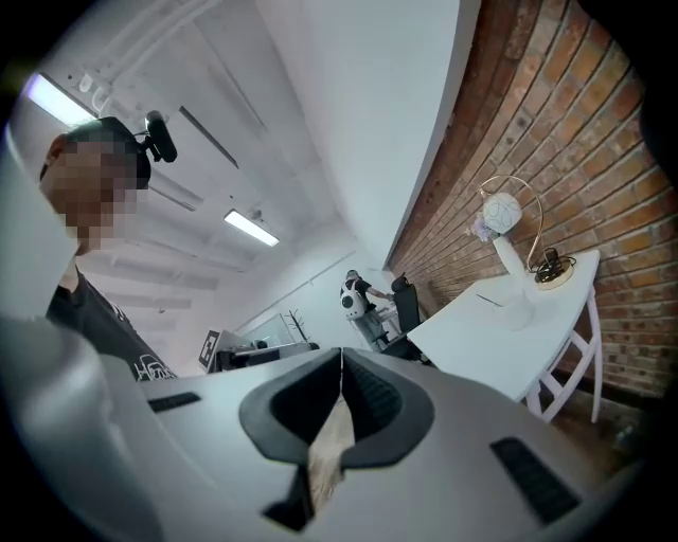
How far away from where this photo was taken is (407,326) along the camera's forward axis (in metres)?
1.620

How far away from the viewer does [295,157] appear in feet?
6.384

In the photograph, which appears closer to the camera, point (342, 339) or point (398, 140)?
point (398, 140)

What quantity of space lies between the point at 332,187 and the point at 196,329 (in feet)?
16.775

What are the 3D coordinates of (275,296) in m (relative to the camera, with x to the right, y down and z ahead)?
(-1.549, 0.645, 3.669)

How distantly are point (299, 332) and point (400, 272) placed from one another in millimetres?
2502

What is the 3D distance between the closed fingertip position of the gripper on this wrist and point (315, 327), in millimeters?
3544

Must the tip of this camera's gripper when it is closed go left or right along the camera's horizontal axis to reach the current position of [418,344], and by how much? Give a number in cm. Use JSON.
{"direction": "right", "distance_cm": 39.5}

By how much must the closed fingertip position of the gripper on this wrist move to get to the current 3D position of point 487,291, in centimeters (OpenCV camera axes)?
(76.5, 5.7, 54.0)

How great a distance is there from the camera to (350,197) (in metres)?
2.054

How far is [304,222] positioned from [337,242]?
0.881 m

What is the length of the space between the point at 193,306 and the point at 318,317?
12.286 ft

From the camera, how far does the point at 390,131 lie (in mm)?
635

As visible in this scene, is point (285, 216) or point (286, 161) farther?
point (285, 216)

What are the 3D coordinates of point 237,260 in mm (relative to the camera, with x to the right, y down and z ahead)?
(-2508, -227, 3526)

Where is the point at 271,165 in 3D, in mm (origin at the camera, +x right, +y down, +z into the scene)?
(-959, -1466, 1906)

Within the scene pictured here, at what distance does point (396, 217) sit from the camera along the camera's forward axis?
48.20 inches

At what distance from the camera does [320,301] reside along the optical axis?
3.483 meters

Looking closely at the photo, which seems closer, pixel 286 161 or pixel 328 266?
pixel 286 161

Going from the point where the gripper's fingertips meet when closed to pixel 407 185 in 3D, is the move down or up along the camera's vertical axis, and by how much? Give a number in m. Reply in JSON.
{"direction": "up", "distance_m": 0.548}

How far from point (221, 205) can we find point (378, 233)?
237.4cm

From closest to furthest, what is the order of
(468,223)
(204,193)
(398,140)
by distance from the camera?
1. (398,140)
2. (468,223)
3. (204,193)

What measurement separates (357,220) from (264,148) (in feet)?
5.553

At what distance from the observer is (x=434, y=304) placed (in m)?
1.880

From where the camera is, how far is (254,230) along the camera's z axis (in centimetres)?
232.5

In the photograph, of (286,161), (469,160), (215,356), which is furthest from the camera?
(286,161)

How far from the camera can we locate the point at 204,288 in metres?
3.604
